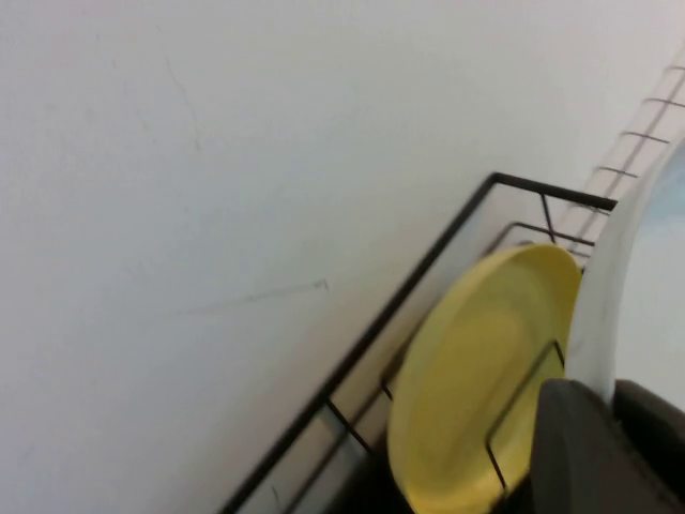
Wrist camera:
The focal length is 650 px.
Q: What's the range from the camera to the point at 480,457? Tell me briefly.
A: 44 centimetres.
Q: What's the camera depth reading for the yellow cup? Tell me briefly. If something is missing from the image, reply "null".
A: null
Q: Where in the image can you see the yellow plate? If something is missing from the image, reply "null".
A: 482,374
